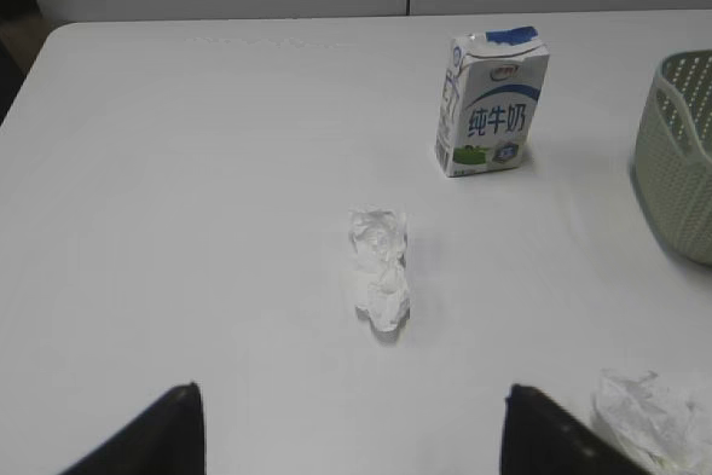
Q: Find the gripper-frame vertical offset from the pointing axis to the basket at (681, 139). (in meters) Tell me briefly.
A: Nudge it 0.014 m up.
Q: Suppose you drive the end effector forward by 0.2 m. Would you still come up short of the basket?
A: Yes.
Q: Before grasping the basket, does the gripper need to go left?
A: No.
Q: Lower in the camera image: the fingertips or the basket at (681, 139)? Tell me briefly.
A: The fingertips are lower in the camera image.
